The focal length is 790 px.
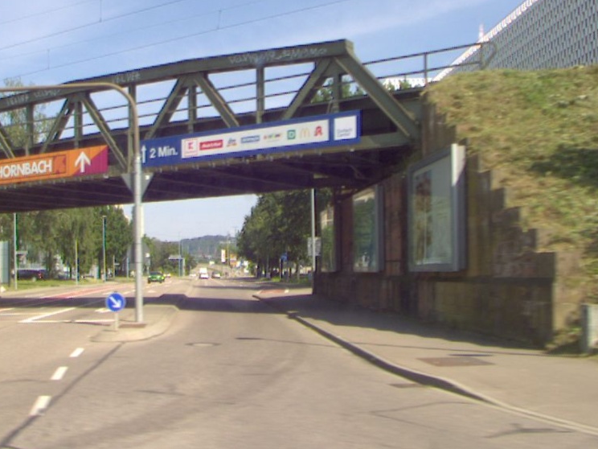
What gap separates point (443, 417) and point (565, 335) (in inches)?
235

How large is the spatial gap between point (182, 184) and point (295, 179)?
5226 mm

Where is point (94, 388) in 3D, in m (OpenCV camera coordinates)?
(-2.73, 2.10, 10.20)

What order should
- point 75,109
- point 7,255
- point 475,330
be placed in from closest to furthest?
point 475,330 → point 75,109 → point 7,255

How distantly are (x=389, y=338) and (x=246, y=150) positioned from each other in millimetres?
11245

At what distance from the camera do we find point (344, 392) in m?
10.3

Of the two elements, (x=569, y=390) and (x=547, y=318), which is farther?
(x=547, y=318)

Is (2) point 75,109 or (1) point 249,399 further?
(2) point 75,109

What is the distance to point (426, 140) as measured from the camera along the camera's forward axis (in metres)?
22.1

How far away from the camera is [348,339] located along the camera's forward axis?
56.6 feet

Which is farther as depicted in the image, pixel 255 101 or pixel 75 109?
pixel 75 109

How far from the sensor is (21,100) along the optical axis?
3328 centimetres

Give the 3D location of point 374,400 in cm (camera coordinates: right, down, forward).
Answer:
(90, 207, 981)

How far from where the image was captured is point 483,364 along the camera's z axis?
42.4 feet

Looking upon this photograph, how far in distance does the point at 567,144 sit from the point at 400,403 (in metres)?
10.3

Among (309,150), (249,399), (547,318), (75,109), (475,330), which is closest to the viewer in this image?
(249,399)

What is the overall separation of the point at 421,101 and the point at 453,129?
2.99 meters

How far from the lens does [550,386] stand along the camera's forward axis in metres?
10.5

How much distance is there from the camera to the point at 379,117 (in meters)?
26.4

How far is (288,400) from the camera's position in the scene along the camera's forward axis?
9562 millimetres

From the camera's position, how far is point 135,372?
11908 mm

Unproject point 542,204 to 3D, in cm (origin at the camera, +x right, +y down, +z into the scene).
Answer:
(453, -33, 1587)

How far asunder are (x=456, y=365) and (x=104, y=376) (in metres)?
5.48
